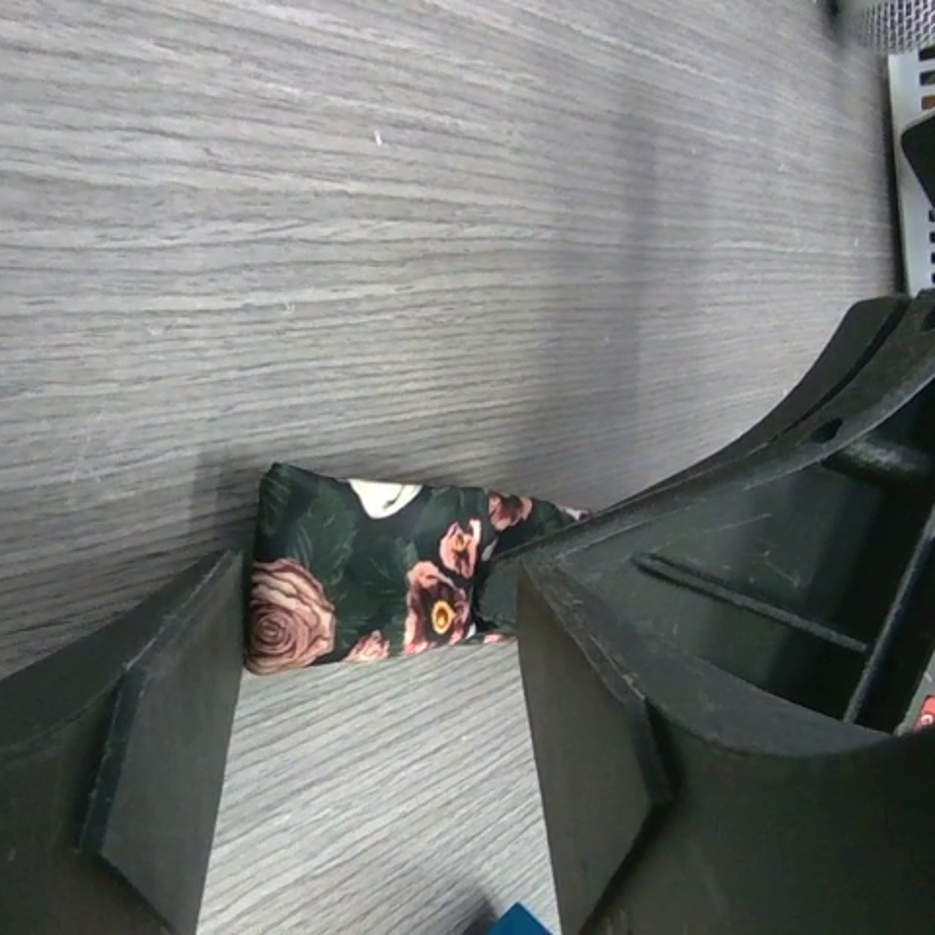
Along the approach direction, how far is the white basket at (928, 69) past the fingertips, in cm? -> 28 centimeters
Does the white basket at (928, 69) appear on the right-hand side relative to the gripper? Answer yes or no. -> Yes
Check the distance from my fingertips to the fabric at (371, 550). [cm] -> 1 centimeter
